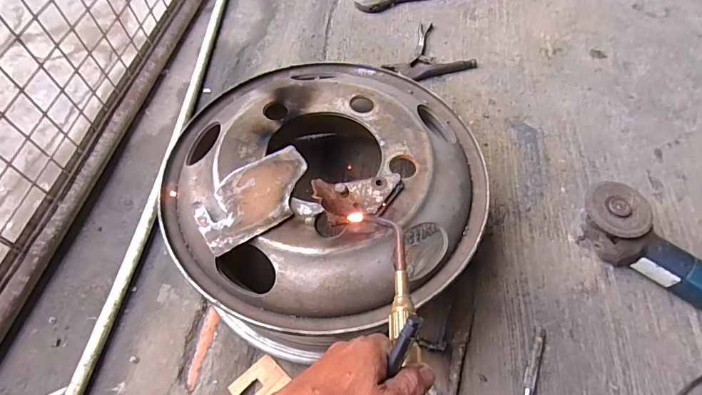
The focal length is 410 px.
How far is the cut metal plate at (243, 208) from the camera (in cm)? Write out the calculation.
Endpoints: (196, 224), (307, 165)
True size ≈ 14.9 cm
Size in the image = √((307 - 196)² + (224 - 165)²) = 126 px
Distance from the camera = focal length × true size / size in the image = 410 × 14.9 / 126 = 48.5 cm
